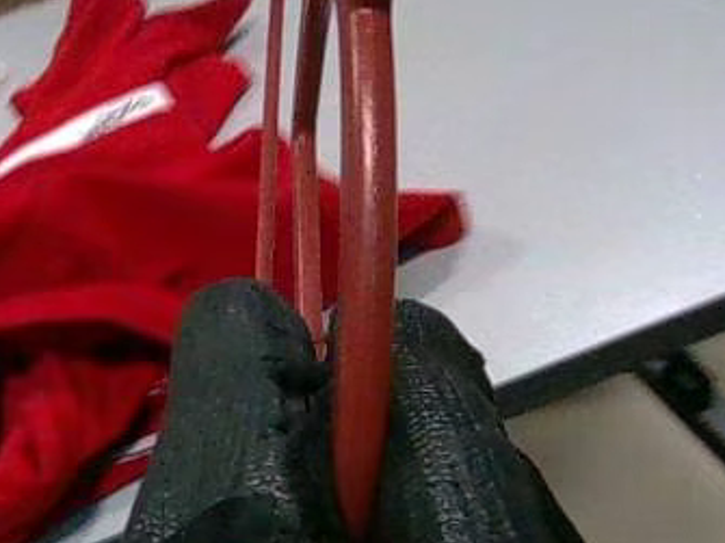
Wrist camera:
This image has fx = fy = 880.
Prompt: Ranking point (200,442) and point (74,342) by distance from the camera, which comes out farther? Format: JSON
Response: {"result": "point (74,342)"}

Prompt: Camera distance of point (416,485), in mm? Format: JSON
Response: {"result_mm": 63}

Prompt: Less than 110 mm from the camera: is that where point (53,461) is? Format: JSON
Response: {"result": false}

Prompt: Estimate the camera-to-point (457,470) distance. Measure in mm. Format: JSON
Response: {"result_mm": 64}

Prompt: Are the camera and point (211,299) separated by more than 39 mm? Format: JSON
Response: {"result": true}

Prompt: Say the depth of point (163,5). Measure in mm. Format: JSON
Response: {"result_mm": 677}

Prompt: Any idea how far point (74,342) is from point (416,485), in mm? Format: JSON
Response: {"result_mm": 229}

